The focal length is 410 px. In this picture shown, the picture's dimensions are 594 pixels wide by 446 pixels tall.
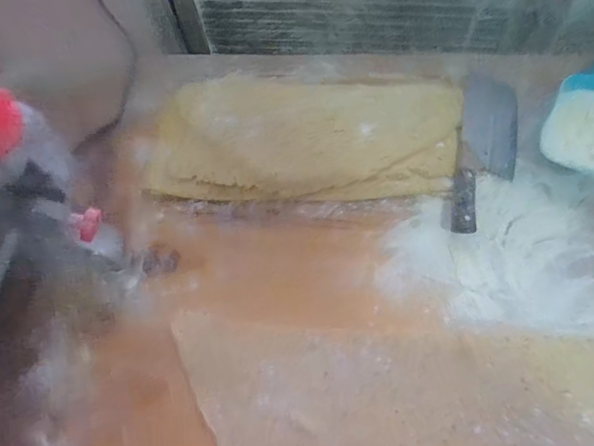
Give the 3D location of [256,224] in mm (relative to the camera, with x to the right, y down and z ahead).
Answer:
(-55, 1, 567)

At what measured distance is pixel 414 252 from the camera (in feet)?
1.743

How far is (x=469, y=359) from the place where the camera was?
473 millimetres

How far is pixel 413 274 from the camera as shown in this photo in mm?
519

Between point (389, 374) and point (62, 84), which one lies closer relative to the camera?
point (389, 374)

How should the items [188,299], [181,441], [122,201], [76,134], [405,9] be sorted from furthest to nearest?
[405,9]
[76,134]
[122,201]
[188,299]
[181,441]

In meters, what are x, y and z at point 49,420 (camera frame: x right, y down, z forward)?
(-0.290, 0.231, 0.488)

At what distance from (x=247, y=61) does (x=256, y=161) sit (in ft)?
0.793

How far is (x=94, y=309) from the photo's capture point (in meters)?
0.537

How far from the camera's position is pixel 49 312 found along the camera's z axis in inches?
21.06

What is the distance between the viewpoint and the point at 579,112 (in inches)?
22.69

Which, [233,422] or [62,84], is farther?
[62,84]

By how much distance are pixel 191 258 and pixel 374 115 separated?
32.5 cm

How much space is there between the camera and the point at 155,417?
1.564 feet

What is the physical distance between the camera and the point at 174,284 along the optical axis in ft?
1.788

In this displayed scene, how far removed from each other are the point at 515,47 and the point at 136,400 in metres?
0.854

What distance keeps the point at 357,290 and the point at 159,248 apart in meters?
0.277

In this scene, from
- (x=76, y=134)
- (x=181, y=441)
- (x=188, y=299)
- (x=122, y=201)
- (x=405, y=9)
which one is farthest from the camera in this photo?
(x=405, y=9)

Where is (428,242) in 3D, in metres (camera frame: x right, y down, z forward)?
(0.173, 0.025, 0.536)

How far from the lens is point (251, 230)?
1.843ft

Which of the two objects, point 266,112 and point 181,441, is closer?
point 181,441

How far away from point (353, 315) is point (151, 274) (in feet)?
0.894

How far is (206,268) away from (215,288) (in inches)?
1.25
